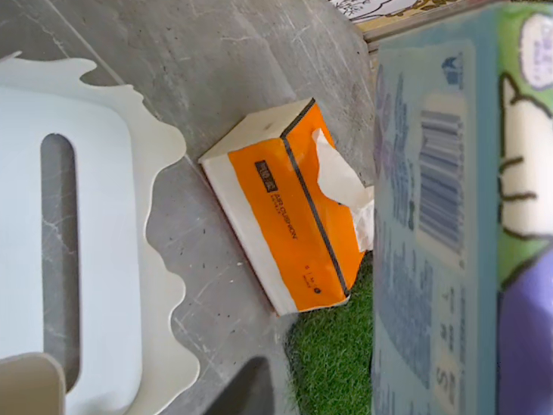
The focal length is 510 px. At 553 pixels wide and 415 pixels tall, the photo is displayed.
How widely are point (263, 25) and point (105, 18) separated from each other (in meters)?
0.216

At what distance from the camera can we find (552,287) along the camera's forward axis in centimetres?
8.8

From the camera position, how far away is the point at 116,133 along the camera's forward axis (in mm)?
385

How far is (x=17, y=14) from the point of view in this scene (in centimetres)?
34.2

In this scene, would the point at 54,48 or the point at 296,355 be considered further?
the point at 296,355

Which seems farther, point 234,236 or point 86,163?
point 234,236

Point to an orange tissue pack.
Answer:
(289,210)

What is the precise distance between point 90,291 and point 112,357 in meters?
0.040

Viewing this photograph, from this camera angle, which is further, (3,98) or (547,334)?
(3,98)

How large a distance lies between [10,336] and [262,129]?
0.211m

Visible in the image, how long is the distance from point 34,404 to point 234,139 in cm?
24.8

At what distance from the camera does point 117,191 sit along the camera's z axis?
383 millimetres

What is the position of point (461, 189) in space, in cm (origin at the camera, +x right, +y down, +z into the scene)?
(3.8, -0.3, 10.0)

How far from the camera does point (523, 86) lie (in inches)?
3.29

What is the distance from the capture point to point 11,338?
1.054ft

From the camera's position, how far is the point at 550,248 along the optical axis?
0.287ft

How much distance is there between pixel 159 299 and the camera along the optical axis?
40.3 centimetres

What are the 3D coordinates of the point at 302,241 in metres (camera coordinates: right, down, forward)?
(0.025, 0.025, 0.449)
